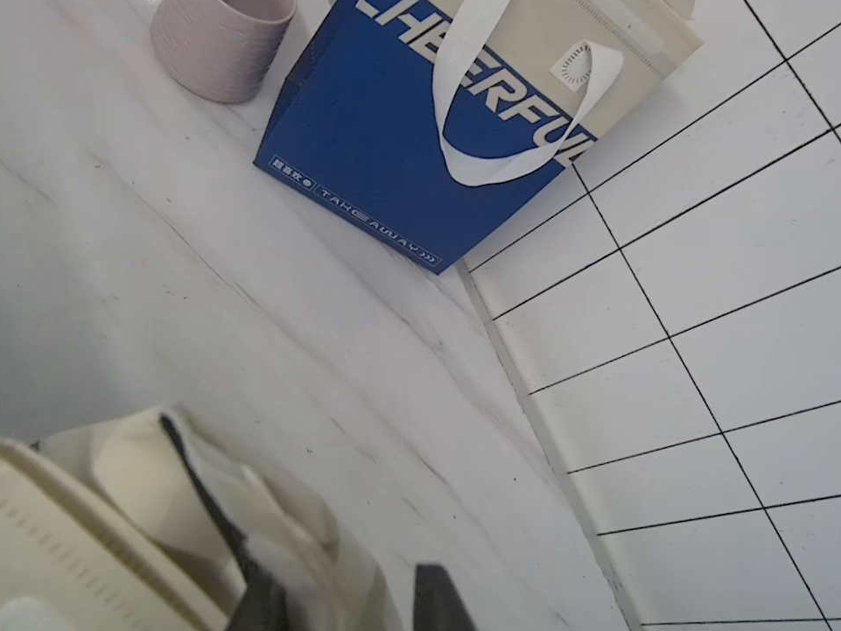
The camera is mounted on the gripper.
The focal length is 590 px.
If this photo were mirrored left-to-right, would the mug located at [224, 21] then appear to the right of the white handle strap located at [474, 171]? yes
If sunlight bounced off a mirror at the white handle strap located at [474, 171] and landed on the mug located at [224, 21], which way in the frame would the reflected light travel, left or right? left
